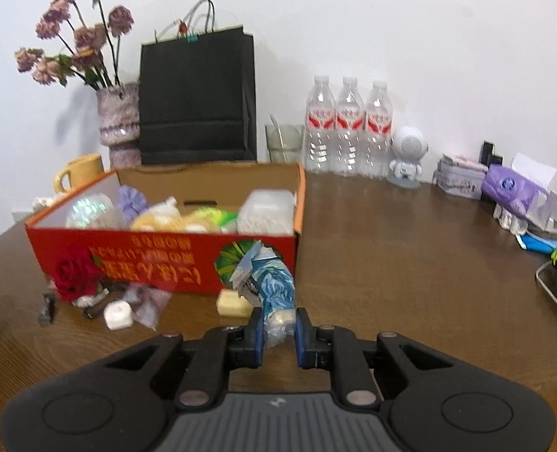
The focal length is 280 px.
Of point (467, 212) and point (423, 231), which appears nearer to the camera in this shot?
point (423, 231)

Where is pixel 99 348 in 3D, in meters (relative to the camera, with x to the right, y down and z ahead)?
(-0.153, 0.101, 0.190)

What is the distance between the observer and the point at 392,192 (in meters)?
0.549

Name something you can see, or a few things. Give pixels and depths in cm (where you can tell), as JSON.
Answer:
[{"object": "yellow block", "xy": [234, 303]}, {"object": "blue-and-white snack wrapper", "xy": [271, 289], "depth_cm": 14.0}, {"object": "white figurine", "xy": [408, 155], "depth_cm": 56.5}, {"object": "glass", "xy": [284, 142]}, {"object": "tissue pack", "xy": [515, 192], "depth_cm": 38.1}]

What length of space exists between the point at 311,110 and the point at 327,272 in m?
0.403

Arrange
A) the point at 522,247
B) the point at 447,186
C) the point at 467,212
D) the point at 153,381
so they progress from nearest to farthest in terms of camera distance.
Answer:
the point at 153,381
the point at 522,247
the point at 467,212
the point at 447,186

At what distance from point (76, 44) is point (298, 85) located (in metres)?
0.519

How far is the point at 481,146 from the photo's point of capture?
0.573 meters

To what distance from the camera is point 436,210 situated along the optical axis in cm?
47.0

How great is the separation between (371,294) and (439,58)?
600mm

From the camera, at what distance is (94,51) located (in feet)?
1.401

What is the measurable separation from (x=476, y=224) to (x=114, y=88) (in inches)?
32.07

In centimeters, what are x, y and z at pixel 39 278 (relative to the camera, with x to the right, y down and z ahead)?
(-31.4, 6.2, 26.8)

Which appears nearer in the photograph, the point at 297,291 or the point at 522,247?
the point at 297,291

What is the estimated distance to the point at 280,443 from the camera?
4.0 cm

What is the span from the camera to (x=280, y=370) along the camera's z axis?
189 millimetres

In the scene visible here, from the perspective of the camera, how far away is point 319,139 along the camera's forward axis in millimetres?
601

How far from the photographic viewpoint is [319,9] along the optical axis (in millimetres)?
506
